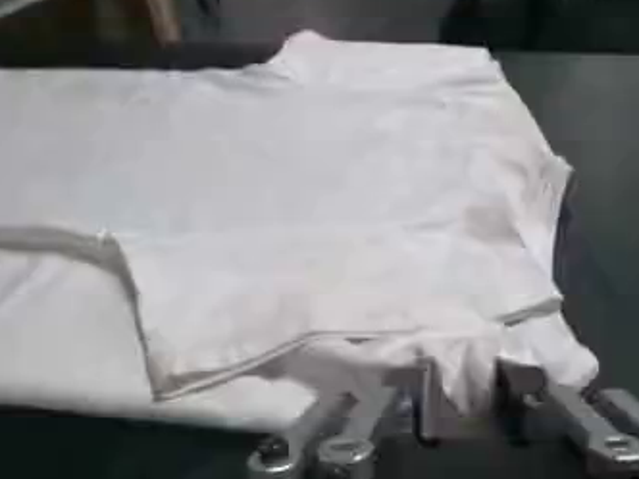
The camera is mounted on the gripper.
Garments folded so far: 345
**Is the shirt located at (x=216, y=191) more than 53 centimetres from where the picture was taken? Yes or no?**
no

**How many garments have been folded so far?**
So far, 345 garments have been folded.

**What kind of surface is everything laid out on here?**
It is laid out on a dark, flat, table-like surface.

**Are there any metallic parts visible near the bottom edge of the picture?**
Yes, there are

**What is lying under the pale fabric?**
A dark, flat surface

